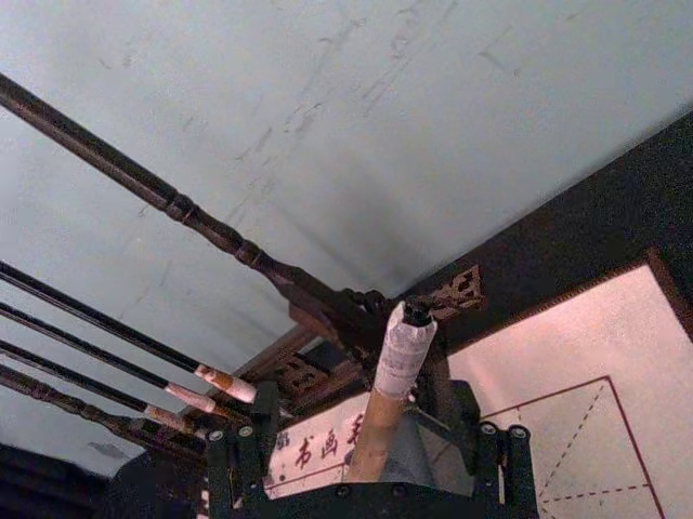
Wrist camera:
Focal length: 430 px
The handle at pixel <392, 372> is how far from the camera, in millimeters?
around 140 mm
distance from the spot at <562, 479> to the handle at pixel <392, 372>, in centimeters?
around 12.5 cm
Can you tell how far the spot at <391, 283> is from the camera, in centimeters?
around 39.8 cm
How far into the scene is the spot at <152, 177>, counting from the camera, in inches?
around 8.0 in
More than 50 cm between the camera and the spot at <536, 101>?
no
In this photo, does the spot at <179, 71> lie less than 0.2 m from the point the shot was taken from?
no
